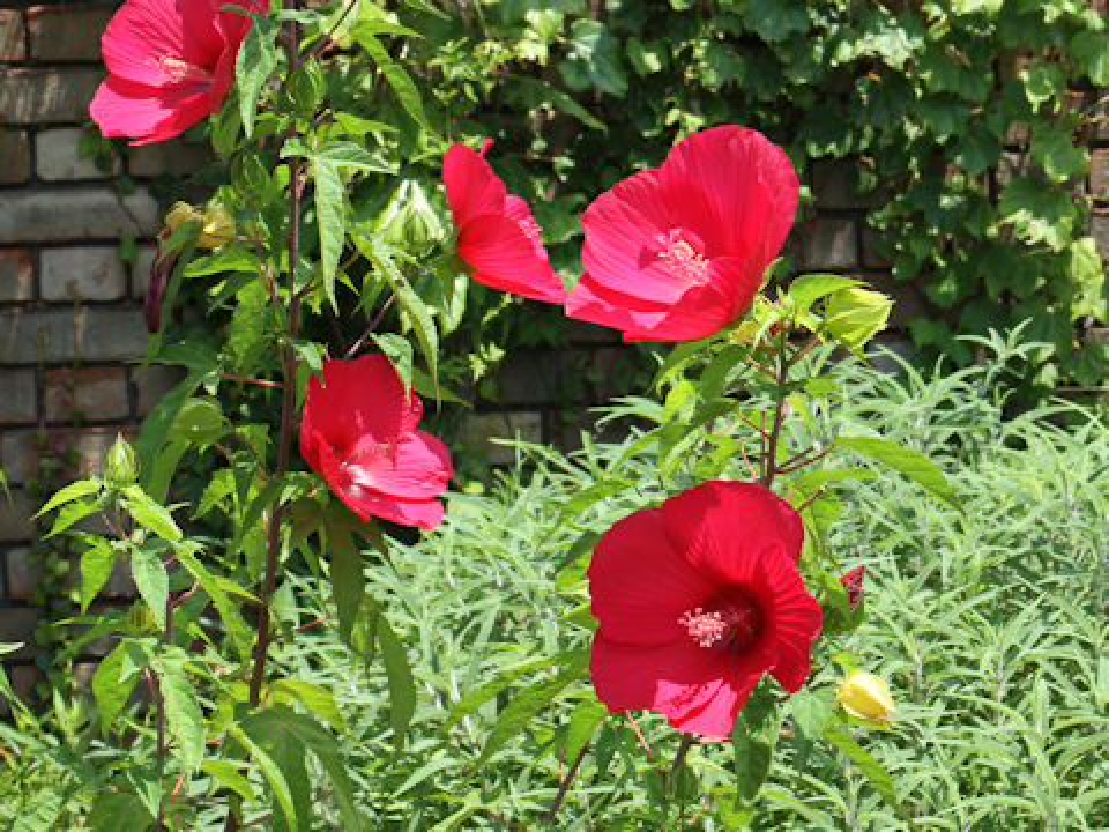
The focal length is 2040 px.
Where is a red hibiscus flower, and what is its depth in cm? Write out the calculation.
Pixel: (701, 606)
Opposite edges: (643, 706), (768, 491)
Size in pixels = sqrt((768 - 643)**2 + (706 - 491)**2) = 249 px
Physical size ~ 15.6 cm
Distance = focal length * physical size / size in pixels = 2040 * 15.6 / 249 = 127.8 cm
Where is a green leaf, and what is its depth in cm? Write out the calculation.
Pixel: (396, 680)
Opposite edges: (382, 615), (403, 743)
Size in pixels = sqrt((403 - 382)**2 + (743 - 615)**2) = 130 px
Physical size ~ 9.6 cm
Distance = focal length * physical size / size in pixels = 2040 * 9.6 / 130 = 150.6 cm
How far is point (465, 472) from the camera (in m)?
2.77
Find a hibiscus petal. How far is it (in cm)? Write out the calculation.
Pixel: (666, 682)
Opposite edges: (590, 659), (740, 706)
Size in pixels = sqrt((740 - 590)**2 + (706 - 659)**2) = 157 px
Physical size ~ 9.8 cm
Distance = focal length * physical size / size in pixels = 2040 * 9.8 / 157 = 127.3 cm
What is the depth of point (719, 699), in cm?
125.3
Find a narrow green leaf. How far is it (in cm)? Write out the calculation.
Pixel: (329, 223)
Opposite edges: (326, 162), (333, 308)
Size in pixels = sqrt((333 - 326)**2 + (308 - 162)**2) = 146 px
Physical size ~ 9.7 cm
Distance = focal length * physical size / size in pixels = 2040 * 9.7 / 146 = 135.5 cm
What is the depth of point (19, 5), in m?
2.77
